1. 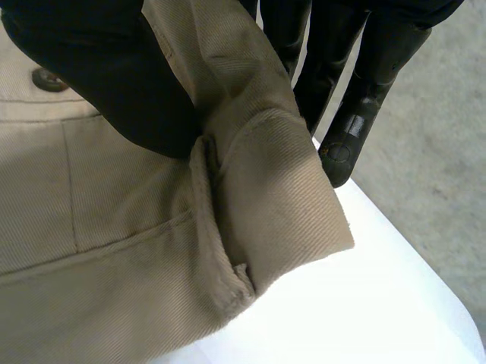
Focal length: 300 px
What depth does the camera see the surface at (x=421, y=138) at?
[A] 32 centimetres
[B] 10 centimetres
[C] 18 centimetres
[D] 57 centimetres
[D] 57 centimetres

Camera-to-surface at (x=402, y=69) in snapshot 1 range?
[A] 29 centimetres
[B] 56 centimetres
[B] 56 centimetres

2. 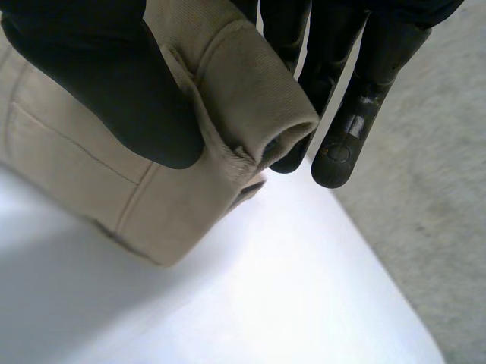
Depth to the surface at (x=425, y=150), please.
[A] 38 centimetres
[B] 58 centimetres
[B] 58 centimetres

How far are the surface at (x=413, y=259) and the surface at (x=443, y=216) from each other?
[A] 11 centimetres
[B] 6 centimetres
[A] 11 centimetres

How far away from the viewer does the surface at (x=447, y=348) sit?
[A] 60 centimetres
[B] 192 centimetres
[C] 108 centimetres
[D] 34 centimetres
[A] 60 centimetres

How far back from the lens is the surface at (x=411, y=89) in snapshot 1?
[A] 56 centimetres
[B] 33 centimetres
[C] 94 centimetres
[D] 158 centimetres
[A] 56 centimetres

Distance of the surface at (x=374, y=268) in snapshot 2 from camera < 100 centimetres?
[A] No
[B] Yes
[B] Yes

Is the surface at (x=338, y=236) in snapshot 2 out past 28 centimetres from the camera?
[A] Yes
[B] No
[A] Yes

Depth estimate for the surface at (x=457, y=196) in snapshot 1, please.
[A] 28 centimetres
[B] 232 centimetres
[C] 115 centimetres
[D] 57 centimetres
[D] 57 centimetres

